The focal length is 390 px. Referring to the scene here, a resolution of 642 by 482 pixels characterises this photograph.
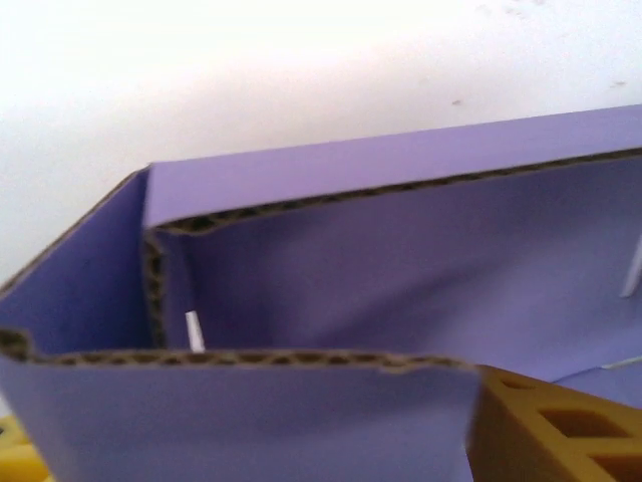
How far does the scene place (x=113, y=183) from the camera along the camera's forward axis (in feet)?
0.514

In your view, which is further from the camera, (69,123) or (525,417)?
(69,123)

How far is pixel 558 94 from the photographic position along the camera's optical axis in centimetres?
20.8

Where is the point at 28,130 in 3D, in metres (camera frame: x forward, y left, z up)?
(0.161, 0.119, 0.046)

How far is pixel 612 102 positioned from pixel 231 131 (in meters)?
0.202

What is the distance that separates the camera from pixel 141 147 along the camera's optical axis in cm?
16.4

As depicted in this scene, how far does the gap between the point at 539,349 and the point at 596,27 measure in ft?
0.680

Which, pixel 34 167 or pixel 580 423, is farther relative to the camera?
pixel 34 167

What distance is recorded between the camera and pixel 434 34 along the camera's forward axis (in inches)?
8.39

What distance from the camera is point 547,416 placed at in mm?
70

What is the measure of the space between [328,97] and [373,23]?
0.060 metres

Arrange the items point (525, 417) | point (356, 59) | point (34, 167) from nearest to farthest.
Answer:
point (525, 417)
point (34, 167)
point (356, 59)

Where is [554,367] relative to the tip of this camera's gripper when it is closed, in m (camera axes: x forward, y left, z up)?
(0.056, -0.088, -0.013)

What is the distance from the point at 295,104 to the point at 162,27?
78 mm

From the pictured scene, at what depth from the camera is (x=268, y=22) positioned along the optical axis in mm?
201

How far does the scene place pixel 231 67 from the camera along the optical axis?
0.612 feet

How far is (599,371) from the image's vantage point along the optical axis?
154 mm

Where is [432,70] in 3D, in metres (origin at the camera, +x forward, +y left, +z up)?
(0.203, -0.060, 0.088)

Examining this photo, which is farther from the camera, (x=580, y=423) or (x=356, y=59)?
(x=356, y=59)

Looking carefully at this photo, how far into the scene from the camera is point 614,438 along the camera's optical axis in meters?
0.061

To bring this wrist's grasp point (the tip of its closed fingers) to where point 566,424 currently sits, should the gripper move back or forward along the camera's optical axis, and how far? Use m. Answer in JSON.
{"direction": "back", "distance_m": 0.022}

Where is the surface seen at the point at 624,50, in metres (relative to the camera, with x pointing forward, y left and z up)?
(0.228, -0.179, 0.111)

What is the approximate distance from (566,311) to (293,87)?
14.9cm

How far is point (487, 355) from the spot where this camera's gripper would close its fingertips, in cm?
7.5

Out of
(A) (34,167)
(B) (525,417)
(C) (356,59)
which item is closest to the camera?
(B) (525,417)

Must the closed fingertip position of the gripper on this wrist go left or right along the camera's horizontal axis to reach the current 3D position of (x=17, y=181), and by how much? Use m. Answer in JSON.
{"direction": "left", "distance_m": 0.119}

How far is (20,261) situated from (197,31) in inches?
5.17
